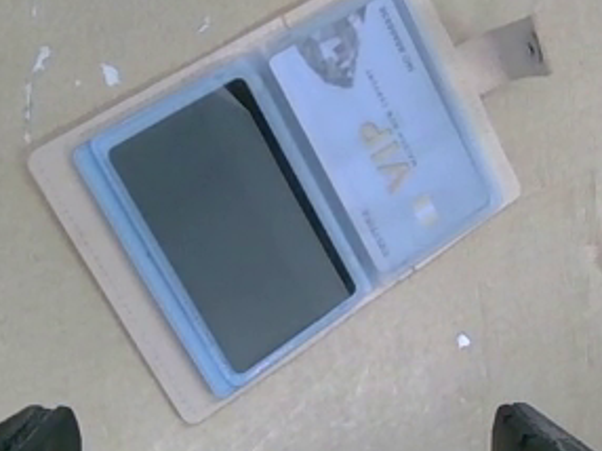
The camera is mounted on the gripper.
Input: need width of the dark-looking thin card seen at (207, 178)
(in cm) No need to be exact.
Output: 5 cm
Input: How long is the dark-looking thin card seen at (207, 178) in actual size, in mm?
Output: 86 mm
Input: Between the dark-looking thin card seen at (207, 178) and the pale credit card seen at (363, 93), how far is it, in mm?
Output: 66 mm
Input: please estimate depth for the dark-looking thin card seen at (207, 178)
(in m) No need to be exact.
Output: 0.30 m
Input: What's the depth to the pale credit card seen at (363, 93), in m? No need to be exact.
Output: 0.32 m
